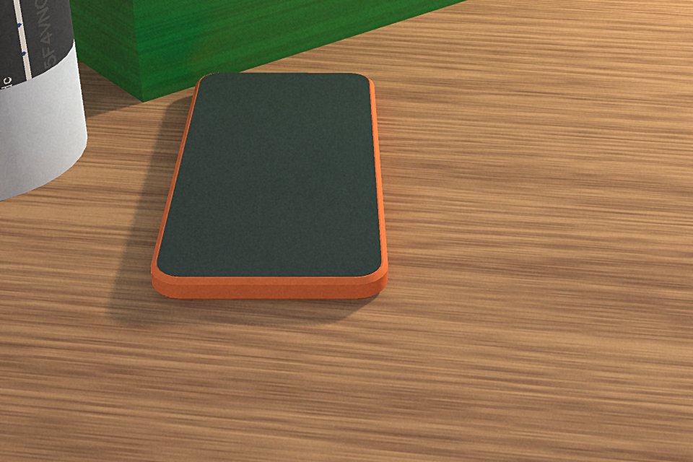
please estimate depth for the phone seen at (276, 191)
36.3 cm

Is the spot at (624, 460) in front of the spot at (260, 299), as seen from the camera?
yes

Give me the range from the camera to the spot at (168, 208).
35.4 cm

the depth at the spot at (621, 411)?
28.5 cm

